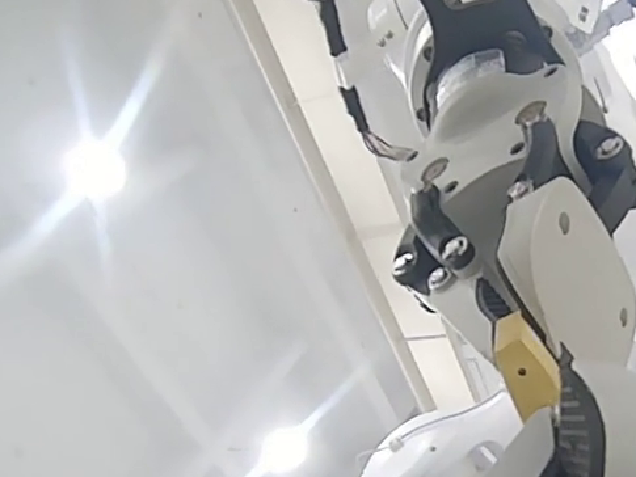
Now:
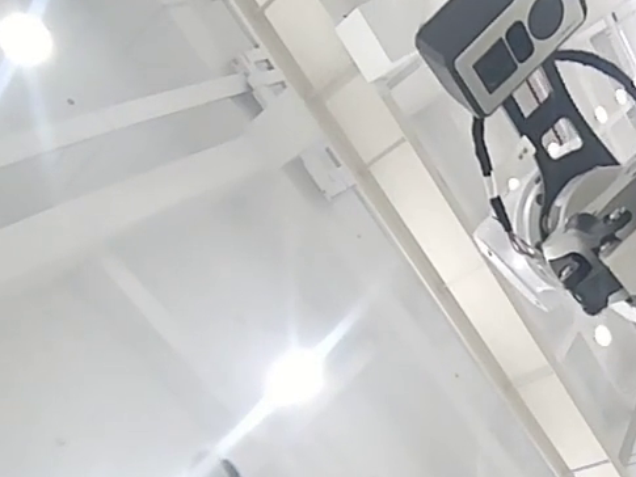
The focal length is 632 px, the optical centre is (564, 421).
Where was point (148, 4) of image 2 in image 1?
out of view
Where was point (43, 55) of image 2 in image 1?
out of view
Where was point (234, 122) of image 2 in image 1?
out of view
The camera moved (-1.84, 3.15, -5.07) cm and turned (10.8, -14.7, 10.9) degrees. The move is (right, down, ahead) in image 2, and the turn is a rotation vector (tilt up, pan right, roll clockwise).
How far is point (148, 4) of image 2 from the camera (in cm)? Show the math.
Same point in image 1: out of view, so can't triangulate
Depth ≈ 430.8 cm
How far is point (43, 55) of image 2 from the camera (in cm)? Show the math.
Same point in image 1: out of view, so can't triangulate
Depth ≈ 383.8 cm
